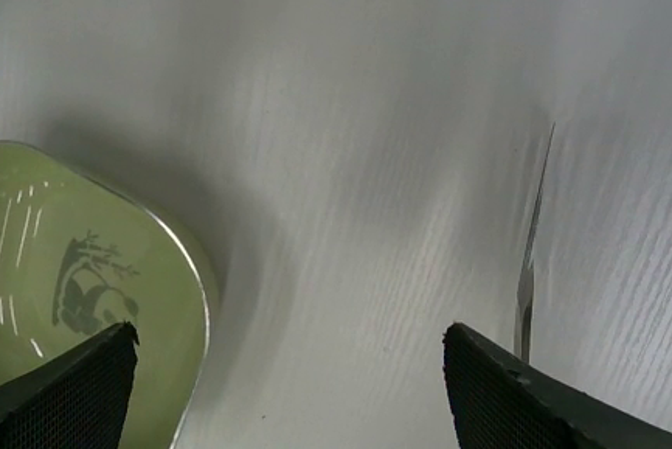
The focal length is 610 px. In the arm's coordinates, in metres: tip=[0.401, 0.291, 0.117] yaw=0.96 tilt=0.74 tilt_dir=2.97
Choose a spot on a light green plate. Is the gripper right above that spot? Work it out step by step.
Light green plate: at (44, 258)
Where the gripper would land: (376, 251)
Error right in the image ≈ -0.162 m
Error up in the image ≈ -0.017 m
Image right, in the arm's axes = (cos(yaw), sin(yaw)) = (cos(0.96), sin(0.96)) = (0.574, 0.819)
Image up, in the arm's axes = (-sin(yaw), cos(yaw)) = (-0.819, 0.574)
Move = error right · image right + error up · image up = -0.162 · (0.574, 0.819) + (-0.017) · (-0.819, 0.574) = (-0.079, -0.142) m
Target = tip + move = (0.401, 0.291) + (-0.079, -0.142) = (0.322, 0.149) m
Distance to move = √((-0.079)² + (-0.142)²) = 0.162 m
Lined up (within 0.02 m)? 0.162 ≥ 0.02, so no
